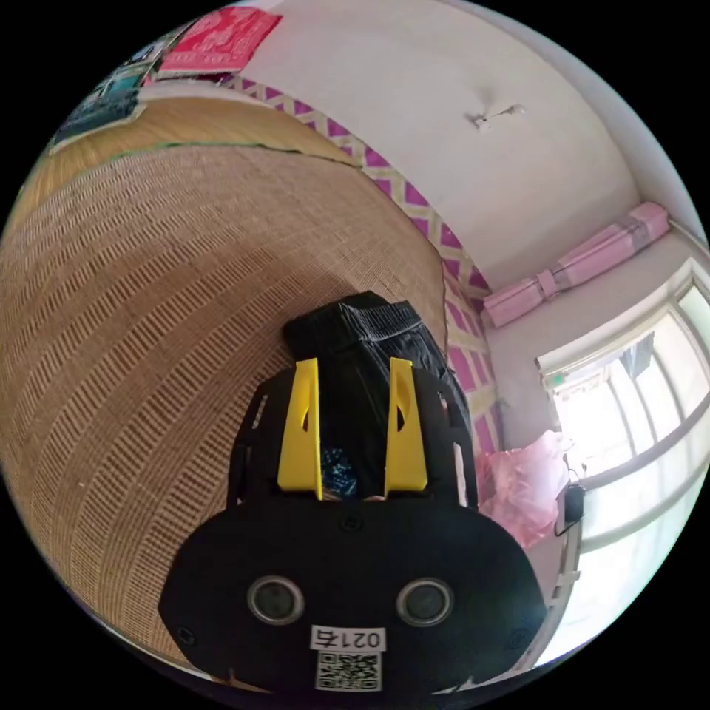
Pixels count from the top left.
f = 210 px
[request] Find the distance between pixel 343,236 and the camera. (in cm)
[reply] 61.3 centimeters or so.
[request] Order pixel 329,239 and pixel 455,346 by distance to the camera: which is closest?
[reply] Pixel 329,239, it seems.
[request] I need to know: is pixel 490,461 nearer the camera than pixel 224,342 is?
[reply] no
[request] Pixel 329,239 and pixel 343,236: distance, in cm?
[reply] The distance is about 9.0 centimeters.
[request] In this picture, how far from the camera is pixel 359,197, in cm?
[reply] About 89.8 centimeters from the camera.
